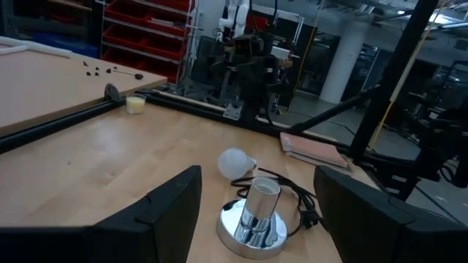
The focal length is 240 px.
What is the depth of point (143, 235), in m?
0.052
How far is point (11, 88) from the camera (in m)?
0.580
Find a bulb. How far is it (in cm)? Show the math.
Position in the image: (236, 163)
Endpoints: (226, 150), (244, 175)
Span in the image = √((244 − 226)² + (175 − 150)²) = 31 px
Real span ≈ 5.7 cm
Distance from the camera = focal length × real span / span in the image = 240 × 5.7 / 31 = 44.1 cm
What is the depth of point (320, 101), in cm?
501.1
